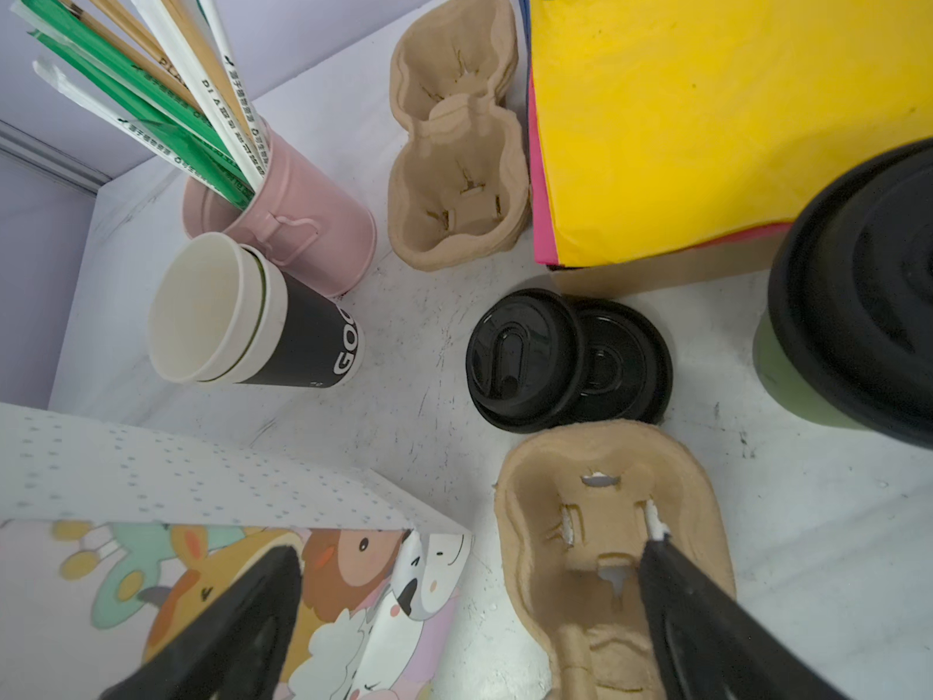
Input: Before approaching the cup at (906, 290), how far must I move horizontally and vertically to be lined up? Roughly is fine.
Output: Right by 0.12 meters, up by 0.05 meters
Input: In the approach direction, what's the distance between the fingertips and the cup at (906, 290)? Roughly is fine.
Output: 0.04 meters
